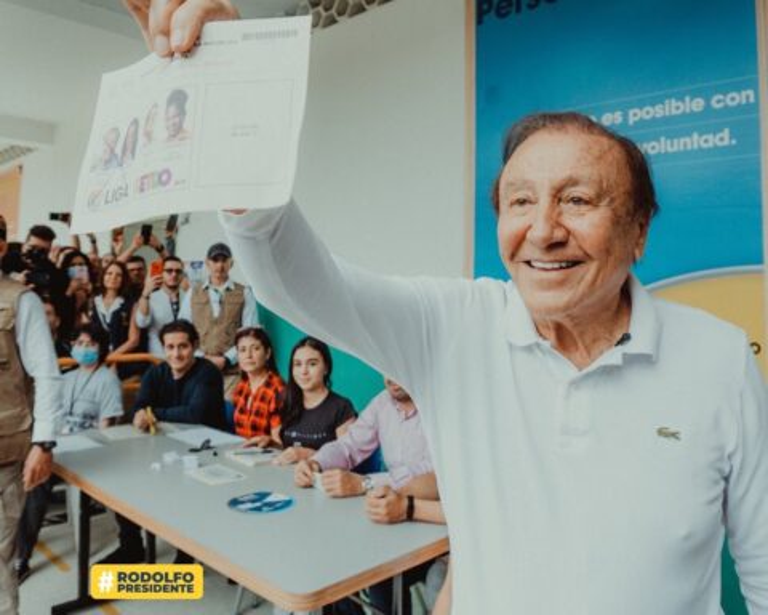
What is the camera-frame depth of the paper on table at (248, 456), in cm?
245.9
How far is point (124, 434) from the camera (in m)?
2.920
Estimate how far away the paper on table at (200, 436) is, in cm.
284.4
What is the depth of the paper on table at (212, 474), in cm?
217.4
